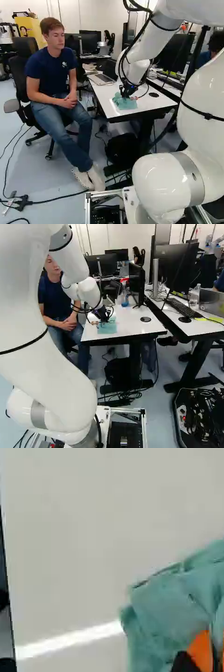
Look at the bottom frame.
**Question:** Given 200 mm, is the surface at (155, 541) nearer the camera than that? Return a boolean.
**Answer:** False

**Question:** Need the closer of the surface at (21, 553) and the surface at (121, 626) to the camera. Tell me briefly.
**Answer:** Should be the surface at (121, 626).

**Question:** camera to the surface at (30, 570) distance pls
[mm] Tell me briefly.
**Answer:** 308 mm.

